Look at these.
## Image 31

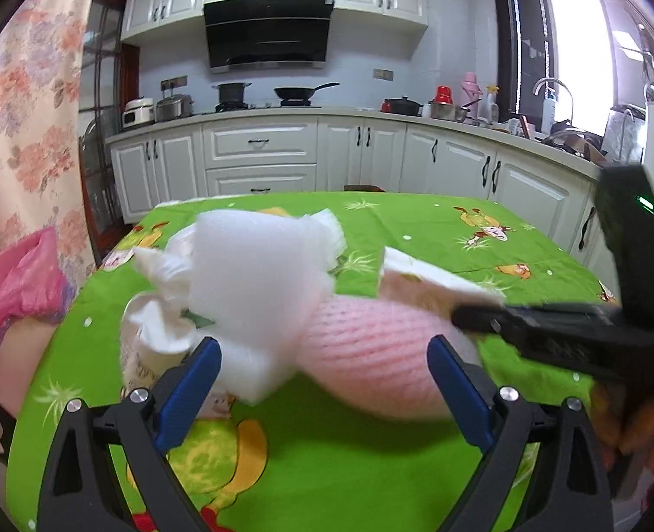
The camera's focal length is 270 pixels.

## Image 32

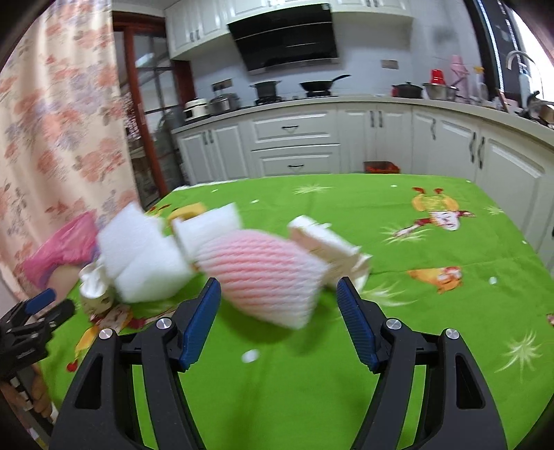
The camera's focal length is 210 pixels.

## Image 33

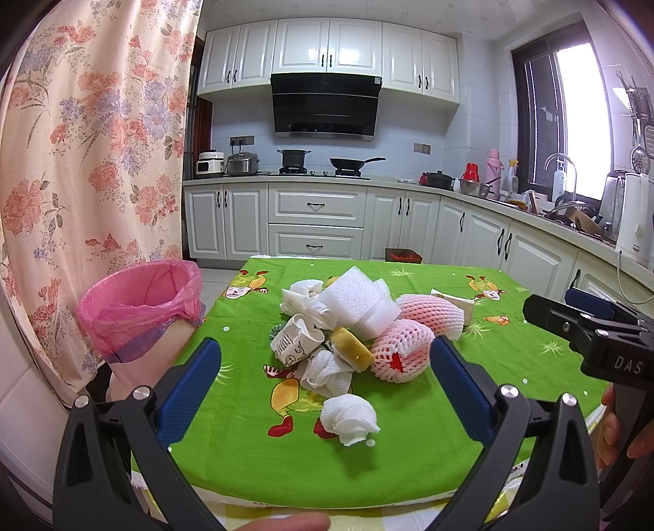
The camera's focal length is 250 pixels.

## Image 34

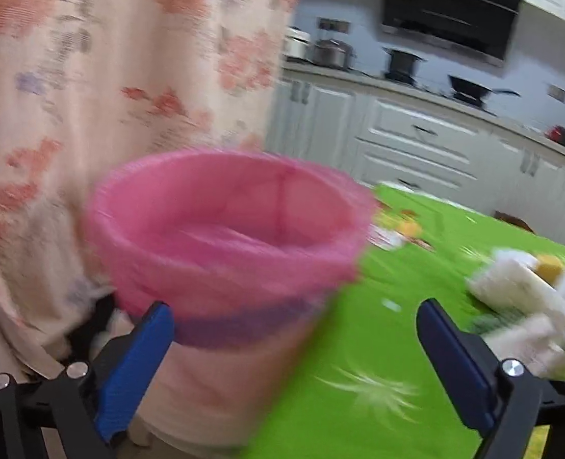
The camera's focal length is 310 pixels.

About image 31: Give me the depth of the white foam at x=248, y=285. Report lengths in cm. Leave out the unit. 14.0
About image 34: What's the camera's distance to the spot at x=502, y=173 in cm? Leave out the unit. 143.7
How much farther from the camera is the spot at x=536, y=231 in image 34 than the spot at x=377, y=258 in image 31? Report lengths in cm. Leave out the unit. 113.3
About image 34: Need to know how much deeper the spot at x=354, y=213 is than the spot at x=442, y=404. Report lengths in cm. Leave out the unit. 7.1
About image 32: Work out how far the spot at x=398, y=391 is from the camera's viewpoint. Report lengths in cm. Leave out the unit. 4.0
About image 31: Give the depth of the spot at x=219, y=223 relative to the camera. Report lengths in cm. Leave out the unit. 14.4
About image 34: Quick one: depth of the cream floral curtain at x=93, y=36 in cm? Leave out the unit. 26.1
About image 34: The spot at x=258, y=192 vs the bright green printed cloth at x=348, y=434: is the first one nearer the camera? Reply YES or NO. NO.
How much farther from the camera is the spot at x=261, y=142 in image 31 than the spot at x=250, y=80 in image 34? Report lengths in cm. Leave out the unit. 94.1
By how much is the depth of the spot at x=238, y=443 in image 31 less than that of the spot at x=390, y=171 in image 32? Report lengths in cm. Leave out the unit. 119.4
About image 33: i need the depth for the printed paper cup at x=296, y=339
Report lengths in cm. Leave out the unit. 30.5
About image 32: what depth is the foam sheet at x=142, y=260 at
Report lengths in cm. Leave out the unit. 16.5
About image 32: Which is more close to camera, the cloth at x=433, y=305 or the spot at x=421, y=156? cloth at x=433, y=305
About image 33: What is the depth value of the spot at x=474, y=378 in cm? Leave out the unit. 7.4
